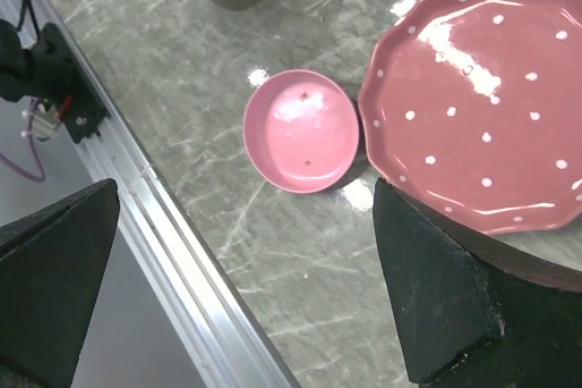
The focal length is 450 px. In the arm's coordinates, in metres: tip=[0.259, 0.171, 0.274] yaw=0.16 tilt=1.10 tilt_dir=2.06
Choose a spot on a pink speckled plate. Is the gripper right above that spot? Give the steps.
Pink speckled plate: pixel (485, 99)
Going straight down, the gripper lands at: (424, 192)
Offset right in the image ~ 0.051 m
Offset up in the image ~ 0.072 m
Image right, in the arm's axes = (cos(yaw), sin(yaw)) = (cos(0.16), sin(0.16)) = (0.987, 0.159)
Image up, in the arm's axes = (-sin(yaw), cos(yaw)) = (-0.159, 0.987)
Move = offset right * image right + offset up * image up = 0.051 * (0.987, 0.159) + 0.072 * (-0.159, 0.987) = (0.039, 0.079) m
Goal = tip + move = (0.259, 0.171) + (0.039, 0.079) = (0.298, 0.250) m
Length of the move = sqrt(0.039**2 + 0.079**2) = 0.088 m
Lined up (within 0.02 m)? 0.088 >= 0.02, so no
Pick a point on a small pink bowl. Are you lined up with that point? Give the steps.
Small pink bowl: pixel (301, 132)
Going straight down, the gripper lands at: (424, 192)
Offset right in the image ~ -0.107 m
Offset up in the image ~ 0.057 m
Image right, in the arm's axes = (cos(yaw), sin(yaw)) = (cos(0.16), sin(0.16)) = (0.987, 0.159)
Image up, in the arm's axes = (-sin(yaw), cos(yaw)) = (-0.159, 0.987)
Move = offset right * image right + offset up * image up = -0.107 * (0.987, 0.159) + 0.057 * (-0.159, 0.987) = (-0.115, 0.039) m
Goal = tip + move = (0.259, 0.171) + (-0.115, 0.039) = (0.144, 0.210) m
Length of the move = sqrt((-0.115)**2 + 0.039**2) = 0.121 m
Lined up (within 0.02 m)? 0.121 >= 0.02, so no
